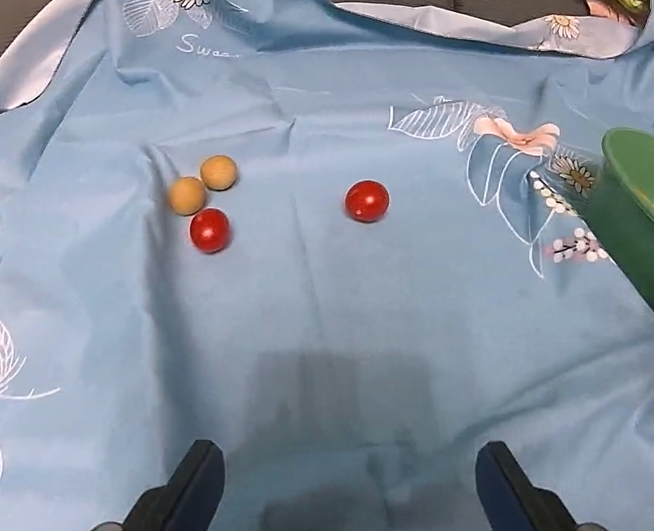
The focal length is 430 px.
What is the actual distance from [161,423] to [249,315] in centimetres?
8.6

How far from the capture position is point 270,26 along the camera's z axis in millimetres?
500

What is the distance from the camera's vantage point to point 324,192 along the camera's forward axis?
0.314 m

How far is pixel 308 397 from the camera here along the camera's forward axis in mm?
202

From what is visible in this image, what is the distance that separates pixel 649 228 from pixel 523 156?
0.124 metres

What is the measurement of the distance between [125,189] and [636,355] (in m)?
0.335

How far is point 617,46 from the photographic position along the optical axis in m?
0.545

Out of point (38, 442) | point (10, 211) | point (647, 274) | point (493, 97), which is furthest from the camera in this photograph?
point (493, 97)

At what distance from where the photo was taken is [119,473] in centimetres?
16.4

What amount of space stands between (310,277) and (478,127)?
0.217 meters

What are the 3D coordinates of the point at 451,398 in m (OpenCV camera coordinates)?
(0.063, 0.067, 0.205)

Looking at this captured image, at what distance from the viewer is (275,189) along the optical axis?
12.39 inches

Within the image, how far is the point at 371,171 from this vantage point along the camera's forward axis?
1.098ft

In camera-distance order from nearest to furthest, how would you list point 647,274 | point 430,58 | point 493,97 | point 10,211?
point 647,274 < point 10,211 < point 493,97 < point 430,58

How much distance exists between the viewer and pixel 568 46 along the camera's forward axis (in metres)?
0.561

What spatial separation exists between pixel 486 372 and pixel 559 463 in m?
0.064

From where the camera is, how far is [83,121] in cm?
37.9

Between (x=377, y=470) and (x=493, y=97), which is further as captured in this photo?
(x=493, y=97)

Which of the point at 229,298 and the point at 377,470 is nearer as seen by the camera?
the point at 377,470

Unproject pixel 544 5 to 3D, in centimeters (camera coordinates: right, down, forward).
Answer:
(35.2, -46.6, 57.3)

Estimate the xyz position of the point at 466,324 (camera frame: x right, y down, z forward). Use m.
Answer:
(0.080, 0.033, 0.239)

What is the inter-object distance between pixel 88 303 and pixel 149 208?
68 millimetres

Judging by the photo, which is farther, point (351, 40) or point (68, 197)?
point (351, 40)
